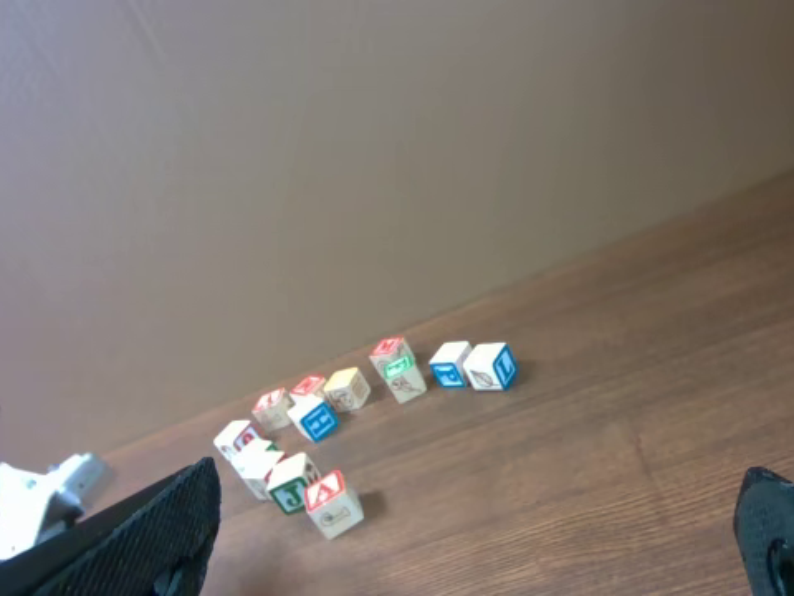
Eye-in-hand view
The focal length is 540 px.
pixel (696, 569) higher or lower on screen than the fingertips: lower
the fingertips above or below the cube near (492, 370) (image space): below
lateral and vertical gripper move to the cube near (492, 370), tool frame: 0.9 cm to the right, 16.7 cm down
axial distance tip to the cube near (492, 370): 30.5 cm
